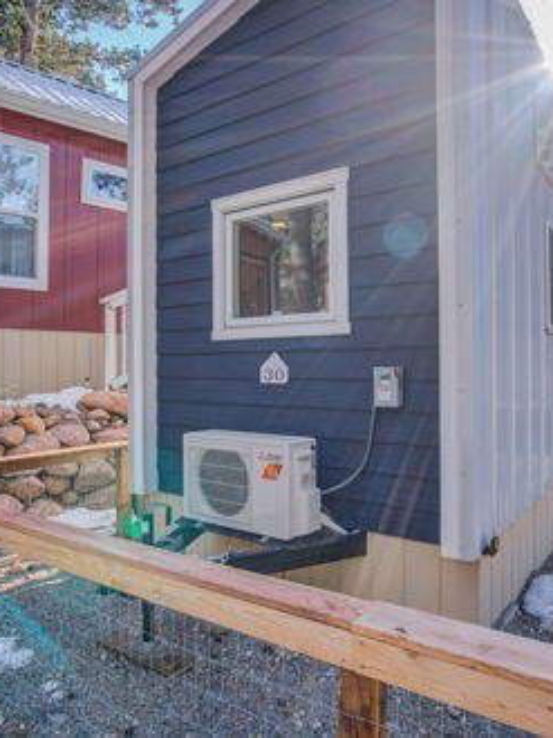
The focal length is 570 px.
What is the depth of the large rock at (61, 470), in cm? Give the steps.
Endpoints: (43, 471), (78, 469)
Real size: about 30.4 cm
Apparent size = sqrt((78 - 43)^2 + (471 - 469)^2) = 35 px
Distance = focal length * real size / apparent size = 570 * 30.4 / 35 = 495.1 cm
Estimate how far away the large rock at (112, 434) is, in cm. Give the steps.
Endpoints: (91, 436), (128, 433)
Real size: about 34.7 cm
Apparent size = sqrt((128 - 91)^2 + (436 - 433)^2) = 37 px
Distance = focal length * real size / apparent size = 570 * 34.7 / 37 = 534.6 cm
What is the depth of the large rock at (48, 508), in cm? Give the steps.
Endpoints: (32, 502), (62, 512)
Real size: about 25.4 cm
Apparent size = sqrt((62 - 32)^2 + (512 - 502)^2) = 32 px
Distance = focal length * real size / apparent size = 570 * 25.4 / 32 = 452.4 cm
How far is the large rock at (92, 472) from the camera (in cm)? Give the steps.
Endpoints: (75, 477), (116, 477)
Real size: about 35.9 cm
Apparent size = 116 - 75 = 41 px
Distance = focal length * real size / apparent size = 570 * 35.9 / 41 = 499.1 cm
